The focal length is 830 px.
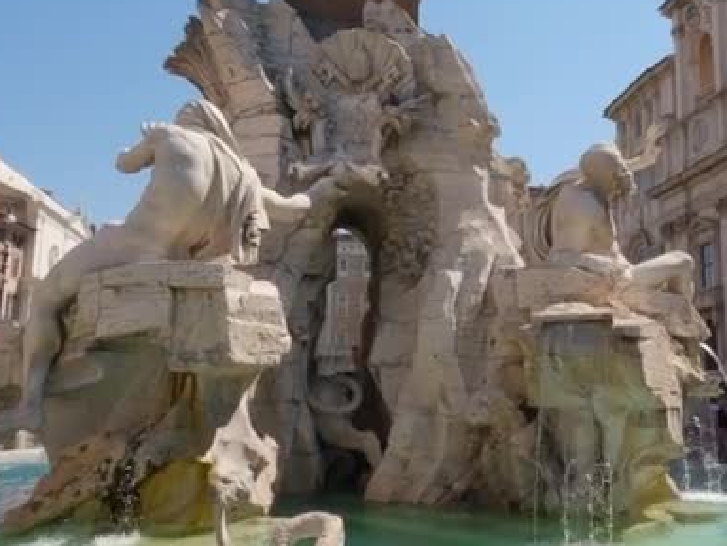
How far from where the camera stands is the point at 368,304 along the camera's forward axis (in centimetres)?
892

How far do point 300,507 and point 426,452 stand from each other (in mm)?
1126

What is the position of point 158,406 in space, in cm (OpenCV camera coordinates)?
(-139, 91, 579)

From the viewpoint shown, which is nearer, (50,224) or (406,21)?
(406,21)

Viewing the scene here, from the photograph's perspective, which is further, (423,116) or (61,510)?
(423,116)

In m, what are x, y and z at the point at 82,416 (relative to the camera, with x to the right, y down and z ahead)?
(-1.86, 0.95, 5.69)

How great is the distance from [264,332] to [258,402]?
7.31 ft

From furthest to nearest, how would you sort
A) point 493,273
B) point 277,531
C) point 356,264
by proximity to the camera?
1. point 356,264
2. point 493,273
3. point 277,531

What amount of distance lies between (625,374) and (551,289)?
108 cm

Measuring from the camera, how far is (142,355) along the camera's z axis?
217 inches

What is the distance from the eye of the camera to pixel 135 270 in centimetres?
505

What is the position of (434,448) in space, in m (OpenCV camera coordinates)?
(0.59, 1.44, 6.79)

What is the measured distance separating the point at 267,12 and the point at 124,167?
3.54 metres

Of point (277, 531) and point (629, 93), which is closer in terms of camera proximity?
point (277, 531)

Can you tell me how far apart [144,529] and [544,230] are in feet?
13.5

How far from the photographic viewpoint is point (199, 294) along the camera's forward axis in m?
5.01

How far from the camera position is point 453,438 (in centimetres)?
667

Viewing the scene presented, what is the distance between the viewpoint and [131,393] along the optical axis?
5.69 metres

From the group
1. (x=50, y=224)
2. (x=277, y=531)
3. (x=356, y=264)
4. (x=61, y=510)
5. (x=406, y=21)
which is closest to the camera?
(x=277, y=531)

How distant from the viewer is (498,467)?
661 centimetres

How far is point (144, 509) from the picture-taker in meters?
5.62

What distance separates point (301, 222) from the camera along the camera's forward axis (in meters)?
7.23

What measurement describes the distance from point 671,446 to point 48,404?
164 inches
